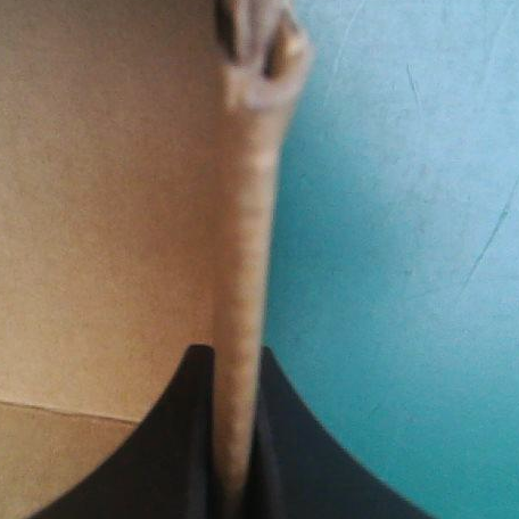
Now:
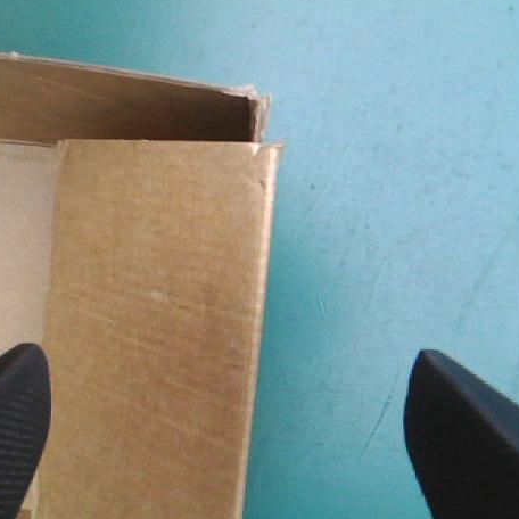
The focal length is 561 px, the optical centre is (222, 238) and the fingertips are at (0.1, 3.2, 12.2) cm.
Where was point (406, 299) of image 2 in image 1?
out of view
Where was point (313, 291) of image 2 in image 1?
[401, 61]
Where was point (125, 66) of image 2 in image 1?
out of view
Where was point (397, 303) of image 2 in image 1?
out of view
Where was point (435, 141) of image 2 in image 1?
out of view
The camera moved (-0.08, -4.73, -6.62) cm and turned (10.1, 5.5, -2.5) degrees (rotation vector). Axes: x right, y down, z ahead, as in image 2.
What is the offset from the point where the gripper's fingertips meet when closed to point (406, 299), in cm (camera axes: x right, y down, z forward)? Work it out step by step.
In image 1: out of view, so can't triangulate
Depth by eye ≈ 26.4 cm
Right of the camera = (x - centre x) × depth / focal length = (406 - 222) × 26.4 / 561 = 8.7 cm
Down from the camera = (y - centre y) × depth / focal length = (299 - 238) × 26.4 / 561 = 2.9 cm
Offset = (right, down, depth) - fingertips = (8.7, 2.9, 26.4) - (0.1, 3.2, 12.2) = (8.6, -0.3, 14.2) cm
Between the fingers? no
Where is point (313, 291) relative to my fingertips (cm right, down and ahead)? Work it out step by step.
In image 1: (401, 61)
Lens distortion: small
Without the rotation = (401, 61) rotated by (-10.1, -5.5, 2.5) degrees = (343, 174)
Shift in y = 174 - 291 = -117 px
Pixels from centre = 174 - 238 = -64 px
Depth = (focal length × move down - pixels from centre × move ahead) / shift = (561 × (-4.73) - (-64) × (-6.62)) / (-117) = (-2653.53 - 423.68) / (-117) = -3077.21 / (-117) = 26.3 cm
Right of the camera = (x - centre x) × depth / focal length = (313 - 222) × 26.3 / 561 = 4.3 cm
Down from the camera = (y - centre y) × depth / focal length = (291 - 238) × 26.3 / 561 = 2.5 cm
Offset = (right, down, depth) - fingertips = (4.3, 2.5, 26.3) - (0.1, 3.2, 12.2) = (4.2, -0.7, 14.1) cm
Between the fingers? no
